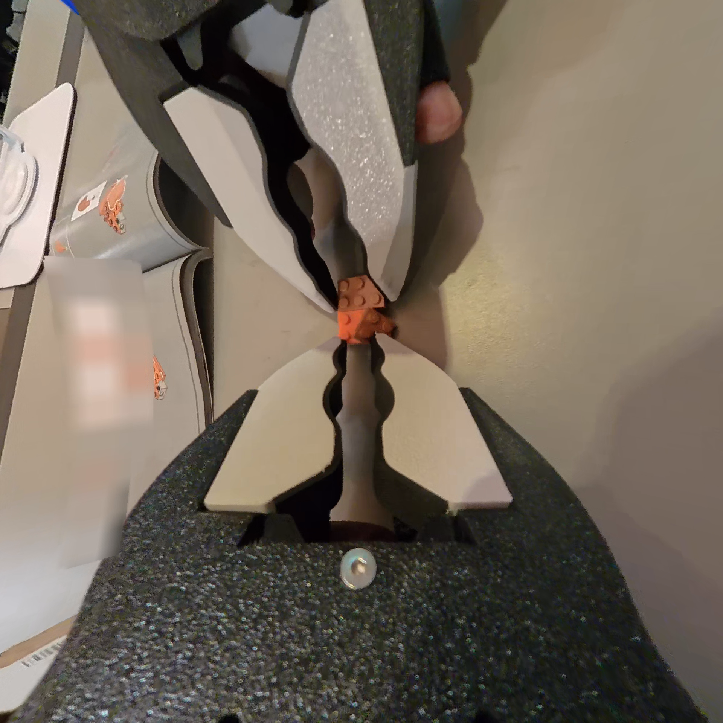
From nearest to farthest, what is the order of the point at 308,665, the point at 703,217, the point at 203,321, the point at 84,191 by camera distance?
the point at 308,665, the point at 703,217, the point at 203,321, the point at 84,191

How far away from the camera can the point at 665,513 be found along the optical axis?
10.0 centimetres

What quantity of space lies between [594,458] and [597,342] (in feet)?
0.140

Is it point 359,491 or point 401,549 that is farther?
point 359,491

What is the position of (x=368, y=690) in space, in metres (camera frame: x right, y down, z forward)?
(0.001, 0.042, 0.038)

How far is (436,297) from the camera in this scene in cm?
14.1

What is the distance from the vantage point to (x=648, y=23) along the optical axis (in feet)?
0.392

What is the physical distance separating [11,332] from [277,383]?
0.407m

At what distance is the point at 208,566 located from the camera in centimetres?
5.0

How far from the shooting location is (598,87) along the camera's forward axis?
124mm

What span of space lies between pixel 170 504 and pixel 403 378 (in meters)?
0.069

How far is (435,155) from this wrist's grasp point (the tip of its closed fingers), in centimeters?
10.0

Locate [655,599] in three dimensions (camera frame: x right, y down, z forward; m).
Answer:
(0.096, 0.077, 0.099)

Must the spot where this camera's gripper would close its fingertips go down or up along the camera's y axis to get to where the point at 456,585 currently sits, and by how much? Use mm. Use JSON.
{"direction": "down", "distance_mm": 45}

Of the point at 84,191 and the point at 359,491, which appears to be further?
the point at 84,191

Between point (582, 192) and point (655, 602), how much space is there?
0.486 ft

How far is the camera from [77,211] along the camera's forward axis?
0.213 meters

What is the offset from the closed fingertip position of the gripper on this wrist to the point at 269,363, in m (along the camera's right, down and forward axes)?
(-0.053, 0.011, 0.032)

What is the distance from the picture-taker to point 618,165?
0.387 feet

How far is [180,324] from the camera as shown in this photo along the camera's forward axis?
184 millimetres

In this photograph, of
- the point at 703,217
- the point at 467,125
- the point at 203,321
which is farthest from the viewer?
the point at 203,321

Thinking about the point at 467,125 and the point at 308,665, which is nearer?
the point at 308,665

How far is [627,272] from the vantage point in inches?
4.44

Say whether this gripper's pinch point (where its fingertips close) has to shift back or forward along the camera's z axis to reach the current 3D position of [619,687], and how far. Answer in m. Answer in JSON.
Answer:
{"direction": "back", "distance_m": 0.106}

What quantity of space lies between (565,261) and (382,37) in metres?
0.098

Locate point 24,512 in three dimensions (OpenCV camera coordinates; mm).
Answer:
(-290, 130, 261)

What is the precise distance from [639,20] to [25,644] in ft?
1.308
